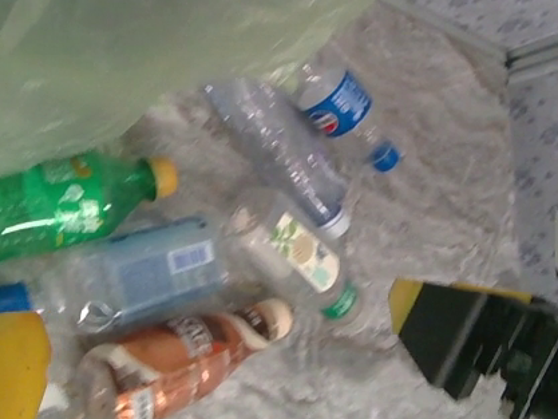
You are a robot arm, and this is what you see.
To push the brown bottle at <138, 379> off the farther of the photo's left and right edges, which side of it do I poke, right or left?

Left.

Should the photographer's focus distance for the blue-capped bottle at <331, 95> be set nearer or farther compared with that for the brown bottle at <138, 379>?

Farther.

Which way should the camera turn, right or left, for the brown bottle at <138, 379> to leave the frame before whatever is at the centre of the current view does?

Right.

